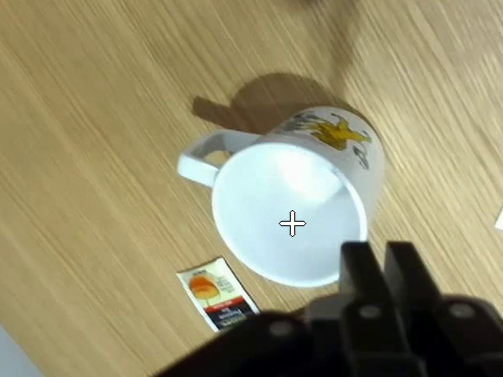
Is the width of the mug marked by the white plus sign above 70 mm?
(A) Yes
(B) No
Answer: (A)
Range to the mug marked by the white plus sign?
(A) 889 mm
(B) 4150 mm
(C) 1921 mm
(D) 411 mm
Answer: (D)
